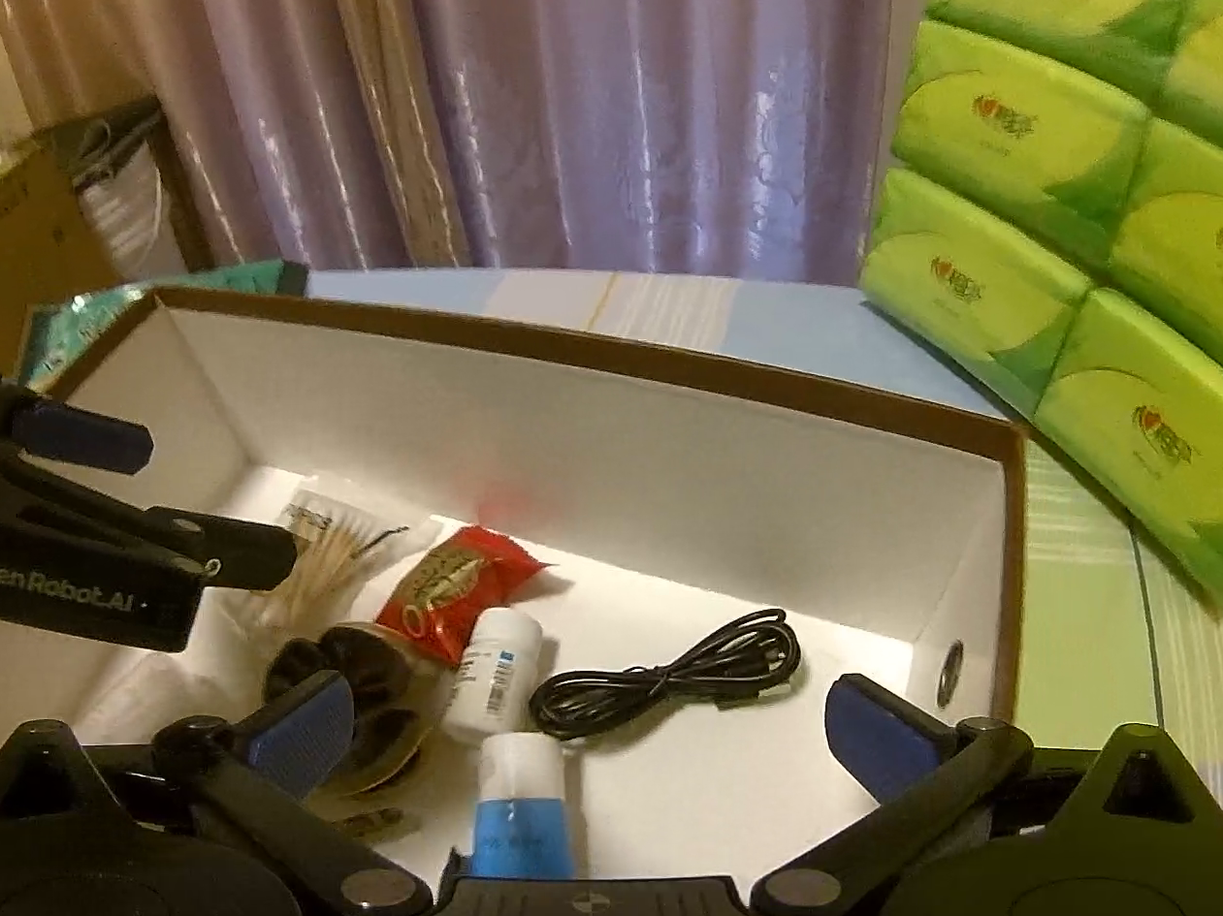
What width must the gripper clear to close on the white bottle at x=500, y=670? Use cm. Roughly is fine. Around 3 cm
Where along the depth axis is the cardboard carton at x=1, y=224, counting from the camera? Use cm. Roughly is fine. Around 78 cm
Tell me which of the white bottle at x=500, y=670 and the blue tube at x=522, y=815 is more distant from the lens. The white bottle
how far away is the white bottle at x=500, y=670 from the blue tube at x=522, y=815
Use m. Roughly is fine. Around 0.05 m
